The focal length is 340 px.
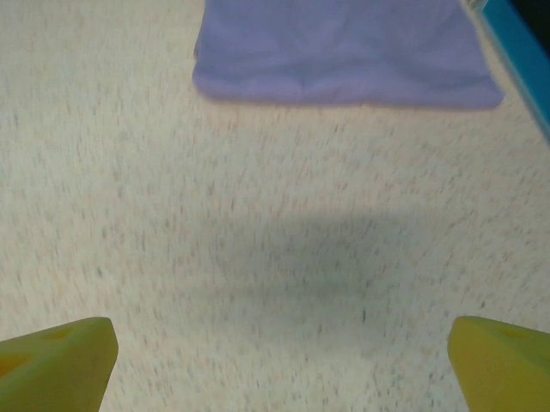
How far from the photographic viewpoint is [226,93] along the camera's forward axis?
30.7 cm

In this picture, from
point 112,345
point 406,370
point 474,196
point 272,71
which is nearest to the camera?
point 112,345

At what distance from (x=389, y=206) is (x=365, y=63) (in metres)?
0.14

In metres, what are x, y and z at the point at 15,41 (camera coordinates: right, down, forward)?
(-0.286, -0.185, 0.366)

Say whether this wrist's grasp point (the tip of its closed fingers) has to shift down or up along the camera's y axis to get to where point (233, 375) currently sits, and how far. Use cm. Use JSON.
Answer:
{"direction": "down", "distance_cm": 7.0}

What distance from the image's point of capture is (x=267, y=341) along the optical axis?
0.22 metres

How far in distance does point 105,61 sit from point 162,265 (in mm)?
247

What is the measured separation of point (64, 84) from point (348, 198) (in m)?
0.30

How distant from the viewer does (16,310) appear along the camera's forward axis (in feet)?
0.75

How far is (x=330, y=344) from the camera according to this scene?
0.727ft

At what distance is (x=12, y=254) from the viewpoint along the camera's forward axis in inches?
9.71

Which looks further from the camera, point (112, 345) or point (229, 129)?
point (229, 129)

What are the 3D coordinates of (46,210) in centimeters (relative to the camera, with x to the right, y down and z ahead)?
(-18.3, 0.1, 26.5)

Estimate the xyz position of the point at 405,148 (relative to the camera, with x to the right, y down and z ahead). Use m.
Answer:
(0.117, -0.056, 0.305)

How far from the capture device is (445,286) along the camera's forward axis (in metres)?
0.24

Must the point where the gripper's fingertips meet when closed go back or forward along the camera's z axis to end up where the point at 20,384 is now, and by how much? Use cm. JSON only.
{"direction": "back", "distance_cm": 3.2}

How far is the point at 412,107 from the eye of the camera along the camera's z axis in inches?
12.96

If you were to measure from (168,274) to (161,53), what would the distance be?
0.25 m

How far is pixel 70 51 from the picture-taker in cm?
36.0

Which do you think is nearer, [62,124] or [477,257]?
[477,257]

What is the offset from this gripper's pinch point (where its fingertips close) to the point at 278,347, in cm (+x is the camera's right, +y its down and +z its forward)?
(0.0, 5.6, 12.7)

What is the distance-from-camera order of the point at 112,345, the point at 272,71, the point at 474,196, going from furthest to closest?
the point at 272,71
the point at 474,196
the point at 112,345

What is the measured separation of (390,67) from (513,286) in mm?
216

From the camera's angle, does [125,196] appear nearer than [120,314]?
No

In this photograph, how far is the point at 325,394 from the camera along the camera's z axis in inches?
8.17

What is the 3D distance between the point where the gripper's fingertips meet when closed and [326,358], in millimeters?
142

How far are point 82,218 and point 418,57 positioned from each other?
0.35 m
